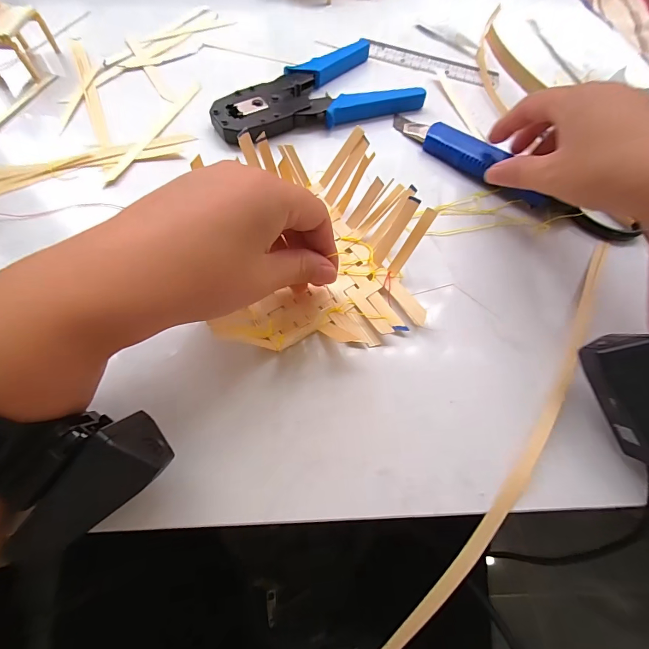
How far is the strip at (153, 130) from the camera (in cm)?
30.9
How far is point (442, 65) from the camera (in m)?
0.379
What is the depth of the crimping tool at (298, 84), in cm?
33.5
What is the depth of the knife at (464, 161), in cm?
30.9
